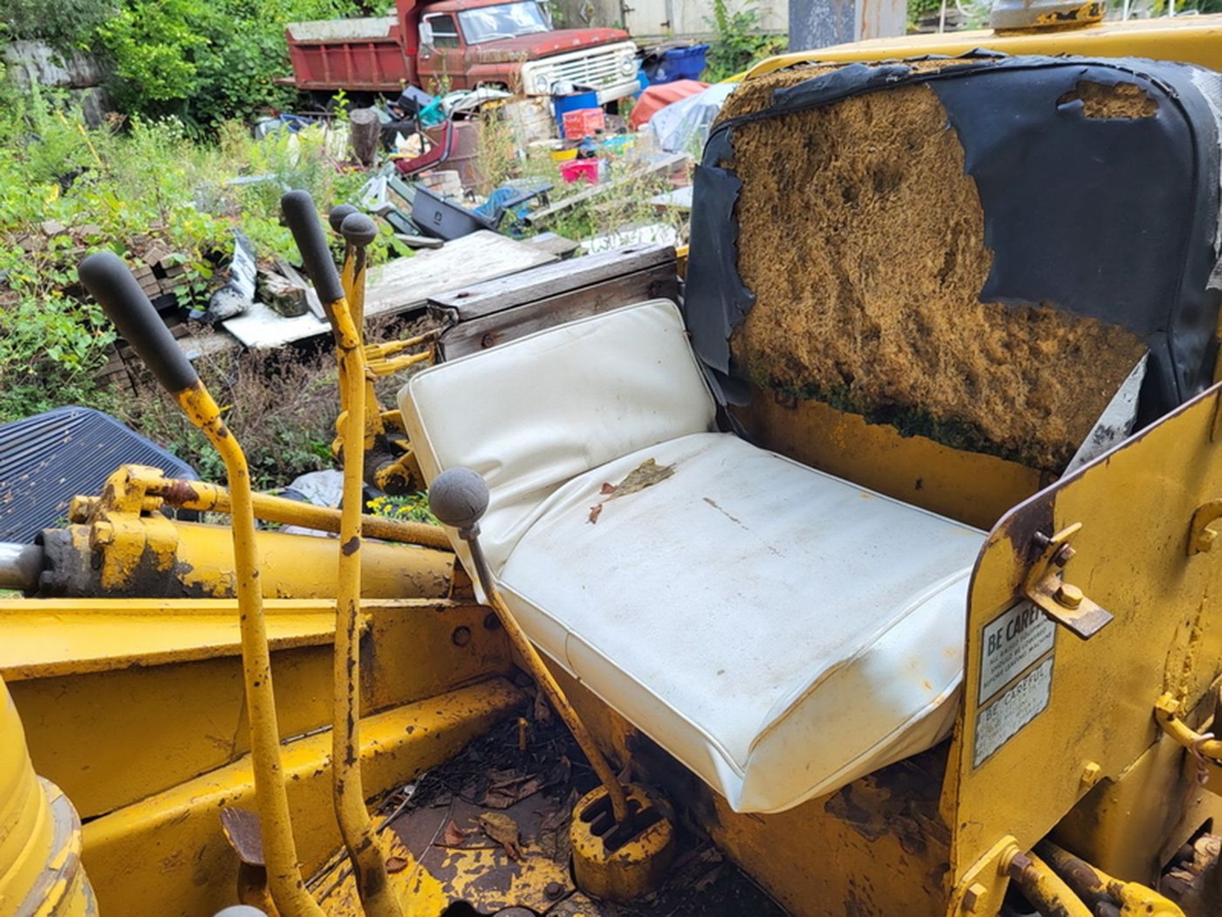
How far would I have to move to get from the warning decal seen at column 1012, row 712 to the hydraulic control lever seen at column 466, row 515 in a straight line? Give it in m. 0.553 m.
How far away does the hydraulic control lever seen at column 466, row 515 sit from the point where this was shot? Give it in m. 1.187 m.
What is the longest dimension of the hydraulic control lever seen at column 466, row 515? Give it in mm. 414 mm.
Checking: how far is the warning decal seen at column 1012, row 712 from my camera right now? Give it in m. 1.033 m.
